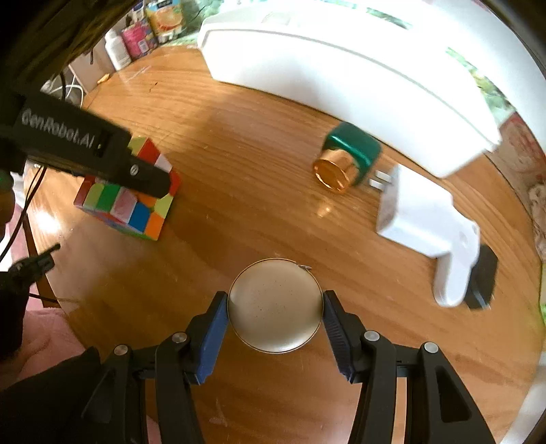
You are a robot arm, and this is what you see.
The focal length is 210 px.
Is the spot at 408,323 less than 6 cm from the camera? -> No.
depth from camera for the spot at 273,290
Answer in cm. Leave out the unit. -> 10.8
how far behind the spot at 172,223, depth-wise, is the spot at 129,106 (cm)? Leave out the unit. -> 4.6
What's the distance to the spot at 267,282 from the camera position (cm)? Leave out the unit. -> 10.9
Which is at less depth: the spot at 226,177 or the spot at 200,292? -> spot at 200,292
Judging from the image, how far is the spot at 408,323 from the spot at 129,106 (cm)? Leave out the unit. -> 40.0
